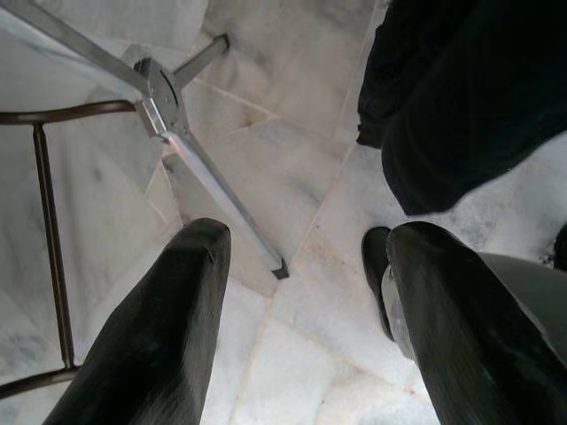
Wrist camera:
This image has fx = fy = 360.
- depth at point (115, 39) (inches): 27.1
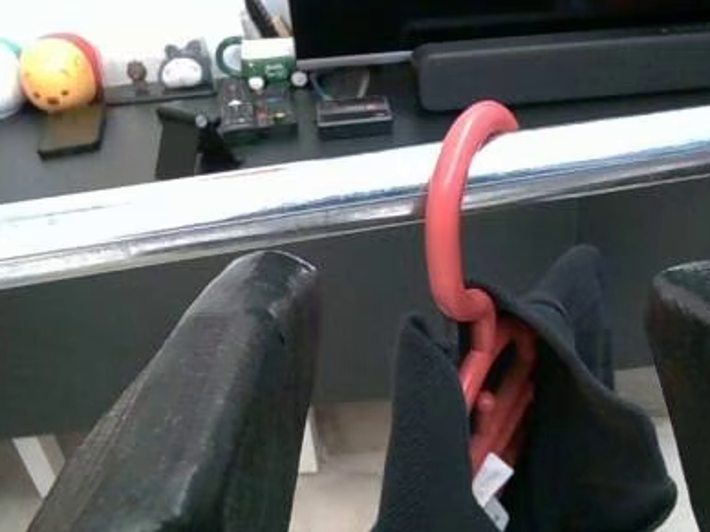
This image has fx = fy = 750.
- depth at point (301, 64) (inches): 40.0
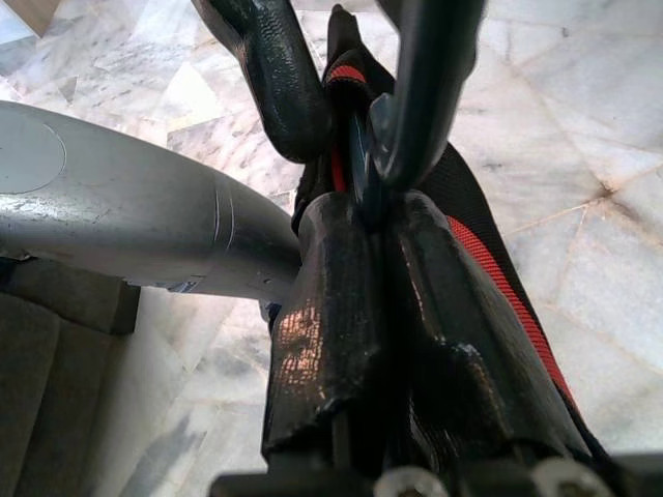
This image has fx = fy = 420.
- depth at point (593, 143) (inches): 33.1
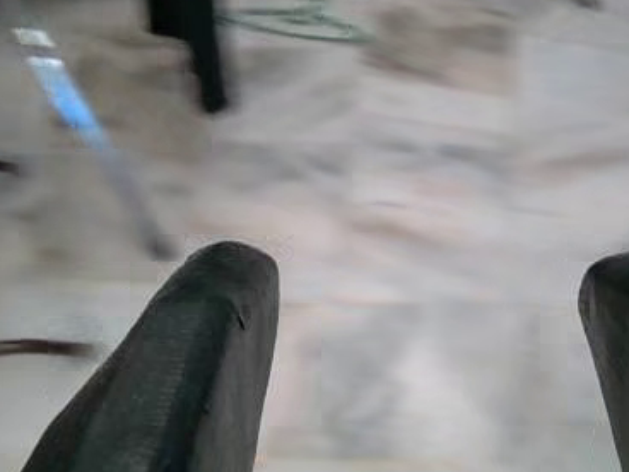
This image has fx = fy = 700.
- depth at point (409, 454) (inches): 33.9
